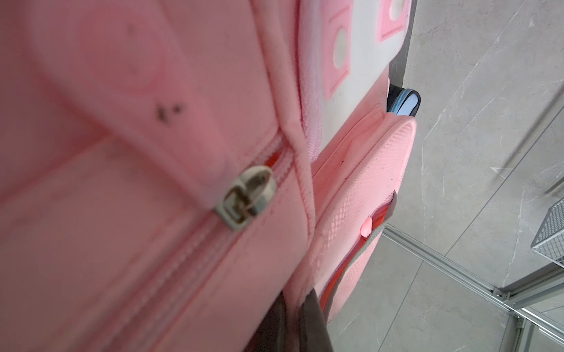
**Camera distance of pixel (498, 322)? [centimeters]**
67 centimeters

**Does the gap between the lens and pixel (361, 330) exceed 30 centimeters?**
Yes

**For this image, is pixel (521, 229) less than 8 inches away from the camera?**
No

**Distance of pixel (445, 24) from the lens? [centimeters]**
36 centimeters

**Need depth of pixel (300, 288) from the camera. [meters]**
0.08 meters

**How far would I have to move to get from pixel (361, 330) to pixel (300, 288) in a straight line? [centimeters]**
84 centimeters

